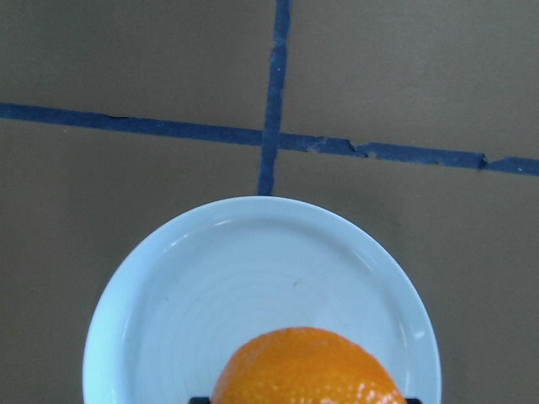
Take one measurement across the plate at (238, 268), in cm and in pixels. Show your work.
Actual span ≈ 17.4 cm
Edges: (99, 300), (420, 300)
Span in pixels = 420 - 99 = 321 px
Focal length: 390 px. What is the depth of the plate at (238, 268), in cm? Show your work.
Depth = focal length · actual span / span in pixels = 390 · 17.4 / 321 = 21.1 cm
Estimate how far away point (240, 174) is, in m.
0.23
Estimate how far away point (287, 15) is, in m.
0.24
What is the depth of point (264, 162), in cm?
23.3
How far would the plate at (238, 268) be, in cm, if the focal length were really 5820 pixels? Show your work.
Depth = focal length · actual span / span in pixels = 5820 · 17.4 / 321 = 315.5 cm
